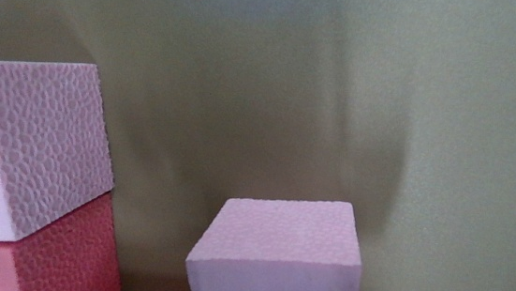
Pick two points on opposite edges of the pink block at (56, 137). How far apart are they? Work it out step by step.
Actual size ≈ 6.0 cm
Edge pixels: (56, 64), (56, 219)
Size in pixels = 219 - 64 = 155 px
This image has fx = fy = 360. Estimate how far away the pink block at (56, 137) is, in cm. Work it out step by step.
Distance from the camera = focal length * actual size / size in pixels = 360 * 6.0 / 155 = 13.9 cm
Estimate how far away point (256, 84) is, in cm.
15.9
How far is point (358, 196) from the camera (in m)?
0.170
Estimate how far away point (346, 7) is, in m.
0.148
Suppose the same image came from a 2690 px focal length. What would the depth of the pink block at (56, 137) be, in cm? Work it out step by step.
Distance from the camera = focal length * actual size / size in pixels = 2690 * 6.0 / 155 = 104.1 cm
